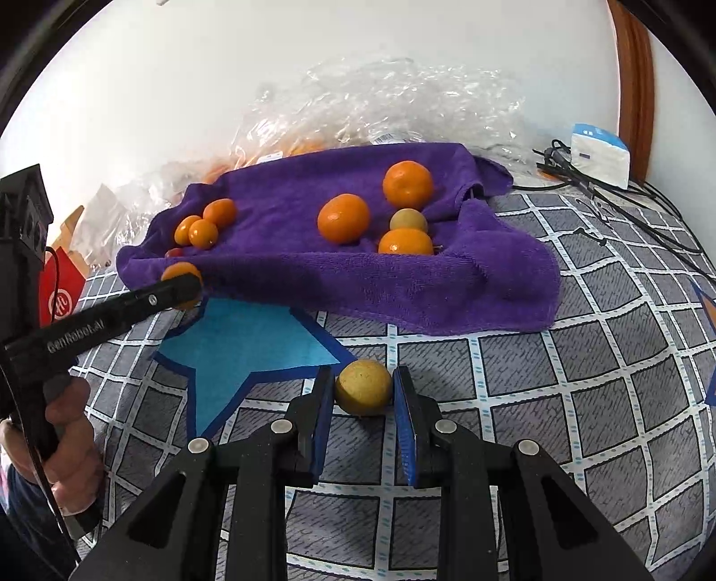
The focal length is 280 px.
[request] With +z pointing forward from the camera, does the large orange at pixel <344, 218> have the lesser z coordinate compared with the yellow fruit at pixel <364, 386>?
[reply] no
[request] To tow the purple towel at pixel <493, 277> closer to the centre of the photo, which side of it should the rope be tied to, right or left?
[reply] left
[request] With one ping from a sonar on the camera, would it pick up the echo off the yellow fruit at pixel <364, 386> before the one off the large orange at pixel <344, 218>?
[reply] yes
